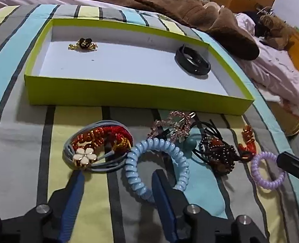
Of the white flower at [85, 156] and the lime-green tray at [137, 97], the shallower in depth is the white flower.
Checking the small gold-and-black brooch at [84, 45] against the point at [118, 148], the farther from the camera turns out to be the small gold-and-black brooch at [84, 45].
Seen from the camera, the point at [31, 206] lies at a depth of 92 mm.
